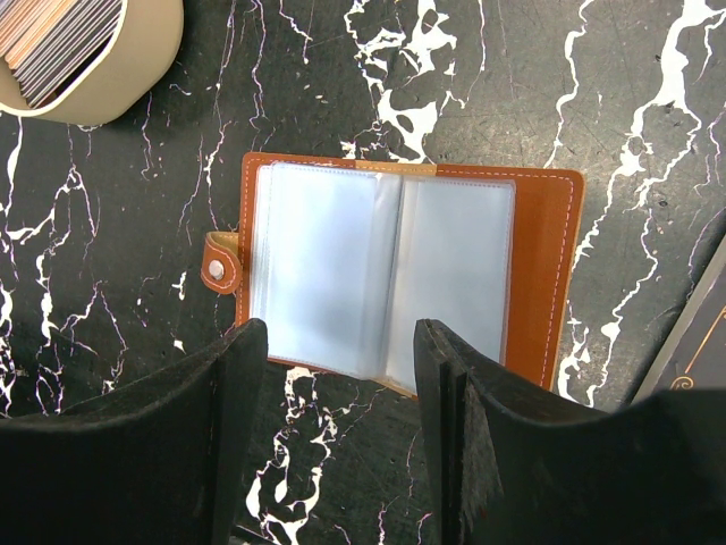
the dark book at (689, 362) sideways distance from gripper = right by 137mm
